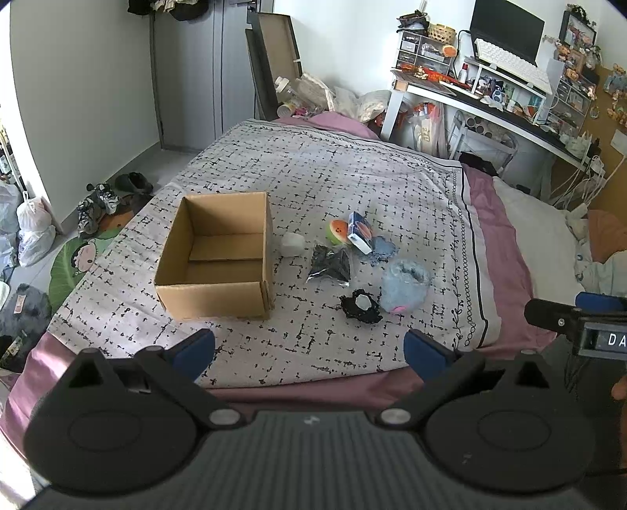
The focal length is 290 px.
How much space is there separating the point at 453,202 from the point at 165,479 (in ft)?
2.67

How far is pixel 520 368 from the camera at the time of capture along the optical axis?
6.8 centimetres

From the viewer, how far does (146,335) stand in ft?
1.26

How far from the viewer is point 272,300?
17.17 inches

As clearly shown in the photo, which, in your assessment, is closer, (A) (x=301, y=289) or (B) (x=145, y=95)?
(A) (x=301, y=289)

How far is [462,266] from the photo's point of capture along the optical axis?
53.8 cm

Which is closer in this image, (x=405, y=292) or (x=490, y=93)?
(x=405, y=292)

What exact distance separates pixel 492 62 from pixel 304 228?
3.219 feet

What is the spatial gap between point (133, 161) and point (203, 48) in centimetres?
78.4

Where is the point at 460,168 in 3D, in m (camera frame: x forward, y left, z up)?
(0.803, -0.475, 0.293)

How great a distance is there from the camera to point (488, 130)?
1.02 meters

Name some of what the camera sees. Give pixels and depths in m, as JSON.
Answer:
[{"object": "cluttered desk", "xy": [490, 102], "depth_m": 0.801}, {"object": "dark packet", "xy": [330, 265], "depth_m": 0.463}, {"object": "blue plush", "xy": [406, 286], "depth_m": 0.407}, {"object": "orange-green ball", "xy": [337, 232], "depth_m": 0.516}, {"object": "black scrunchie", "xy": [361, 308], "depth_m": 0.420}, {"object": "blue-white pack", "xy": [359, 232], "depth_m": 0.496}]

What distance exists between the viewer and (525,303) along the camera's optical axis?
442 mm

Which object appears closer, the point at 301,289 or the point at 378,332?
the point at 378,332

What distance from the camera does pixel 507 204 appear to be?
28.85 inches

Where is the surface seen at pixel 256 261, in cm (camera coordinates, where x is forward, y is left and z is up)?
(49.7, 9.1, 0.0)

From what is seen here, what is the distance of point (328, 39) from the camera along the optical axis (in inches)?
41.57

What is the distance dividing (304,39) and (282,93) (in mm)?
402
